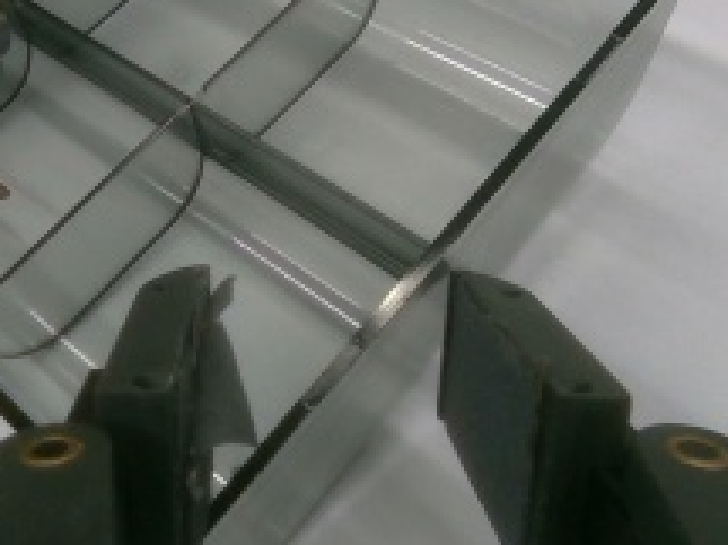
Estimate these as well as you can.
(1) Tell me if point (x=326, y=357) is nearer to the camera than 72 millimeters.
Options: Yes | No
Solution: No
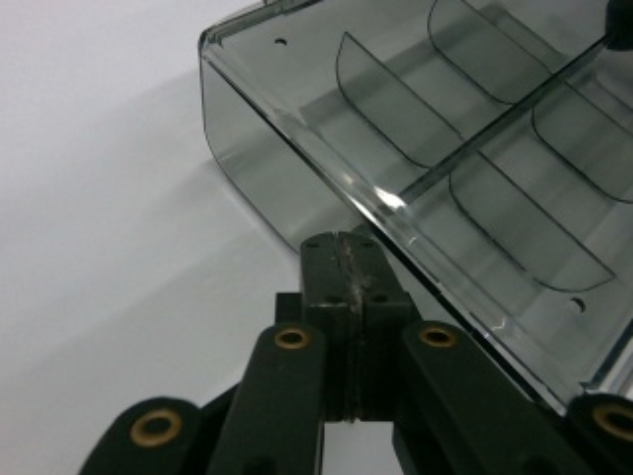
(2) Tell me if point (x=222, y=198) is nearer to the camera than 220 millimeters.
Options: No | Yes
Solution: Yes
